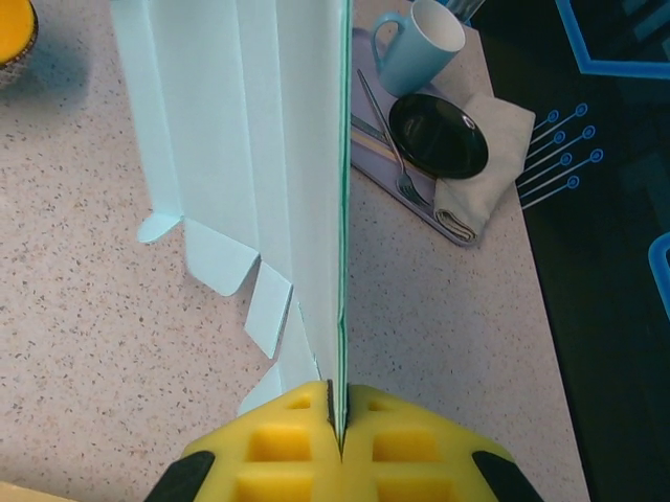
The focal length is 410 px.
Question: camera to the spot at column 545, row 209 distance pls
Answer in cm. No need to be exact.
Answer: The image puts the spot at column 545, row 209 at a depth of 59 centimeters.

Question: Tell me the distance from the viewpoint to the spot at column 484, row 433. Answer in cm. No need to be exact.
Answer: The estimated depth of the spot at column 484, row 433 from the camera is 46 centimeters.

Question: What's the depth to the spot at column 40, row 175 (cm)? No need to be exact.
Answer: From the lens, the spot at column 40, row 175 is about 35 centimeters away.

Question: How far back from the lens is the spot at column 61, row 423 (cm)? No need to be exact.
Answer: The camera sees the spot at column 61, row 423 at a depth of 30 centimeters.

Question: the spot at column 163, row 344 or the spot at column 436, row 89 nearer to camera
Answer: Between the spot at column 163, row 344 and the spot at column 436, row 89, the one closer to the camera is the spot at column 163, row 344.

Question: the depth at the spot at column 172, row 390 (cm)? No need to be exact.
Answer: Looking through the camera, the spot at column 172, row 390 is about 34 centimeters away.

